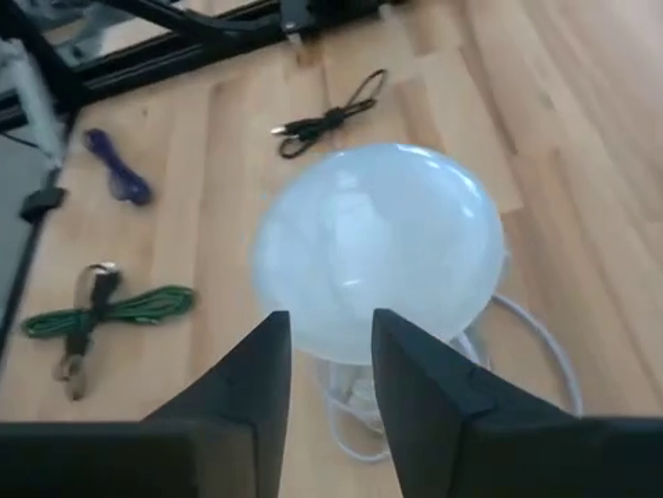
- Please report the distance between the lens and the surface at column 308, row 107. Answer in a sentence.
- The surface at column 308, row 107 has a depth from the camera of 46.3 centimetres.
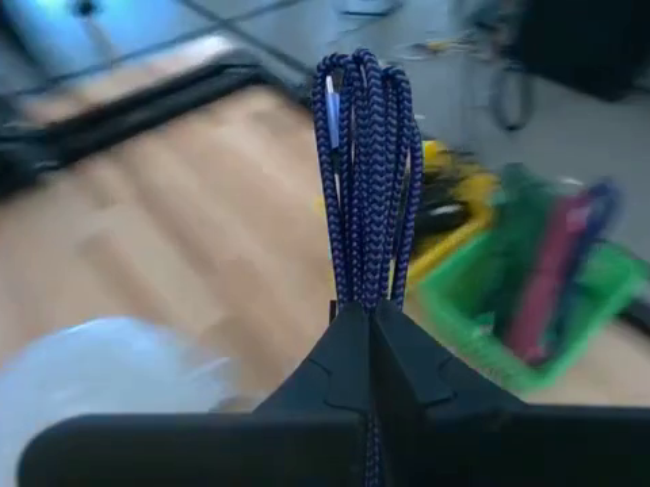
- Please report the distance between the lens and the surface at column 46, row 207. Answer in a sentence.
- The surface at column 46, row 207 has a depth from the camera of 48.7 centimetres.
